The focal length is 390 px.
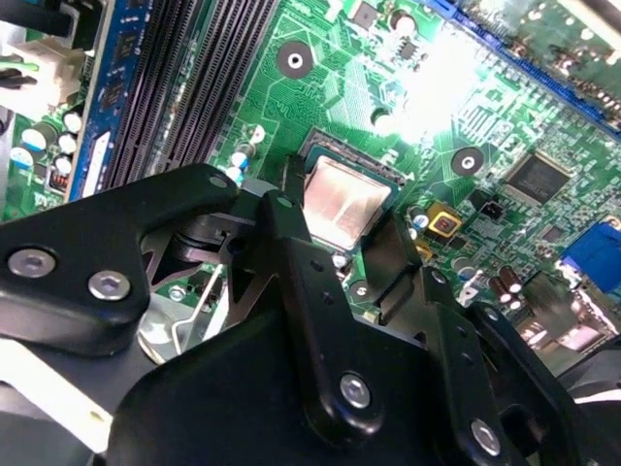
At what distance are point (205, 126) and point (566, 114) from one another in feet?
0.43

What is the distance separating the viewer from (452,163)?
0.15m

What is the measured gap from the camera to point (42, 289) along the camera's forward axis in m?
0.06

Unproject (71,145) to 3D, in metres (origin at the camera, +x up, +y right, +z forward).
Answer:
(0.029, -0.082, 0.130)

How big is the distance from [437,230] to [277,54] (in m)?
0.09

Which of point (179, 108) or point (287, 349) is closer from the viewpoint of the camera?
point (287, 349)

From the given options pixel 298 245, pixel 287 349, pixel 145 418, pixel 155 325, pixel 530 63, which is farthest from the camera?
pixel 155 325

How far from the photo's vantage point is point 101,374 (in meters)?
0.06

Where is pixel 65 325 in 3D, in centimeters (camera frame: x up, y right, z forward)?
(-1.5, -3.9, 6.1)

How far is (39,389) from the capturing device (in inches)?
2.44

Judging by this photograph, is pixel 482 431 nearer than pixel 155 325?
Yes

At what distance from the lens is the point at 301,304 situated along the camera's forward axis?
7.8 centimetres

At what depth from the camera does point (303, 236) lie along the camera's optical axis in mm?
105

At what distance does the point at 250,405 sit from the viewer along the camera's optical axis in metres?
0.06

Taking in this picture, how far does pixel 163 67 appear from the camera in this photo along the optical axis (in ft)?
0.41

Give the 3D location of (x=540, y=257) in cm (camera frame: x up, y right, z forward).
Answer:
(-1.3, 10.4, 17.2)

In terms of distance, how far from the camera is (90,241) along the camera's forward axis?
0.07 metres

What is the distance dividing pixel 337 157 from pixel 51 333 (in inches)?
4.18

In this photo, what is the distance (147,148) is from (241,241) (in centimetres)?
5.4

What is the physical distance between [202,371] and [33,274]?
32mm

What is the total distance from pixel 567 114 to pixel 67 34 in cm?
16.2

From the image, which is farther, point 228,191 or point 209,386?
point 228,191

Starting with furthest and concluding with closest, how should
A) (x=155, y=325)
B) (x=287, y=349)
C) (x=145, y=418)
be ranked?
(x=155, y=325) → (x=287, y=349) → (x=145, y=418)
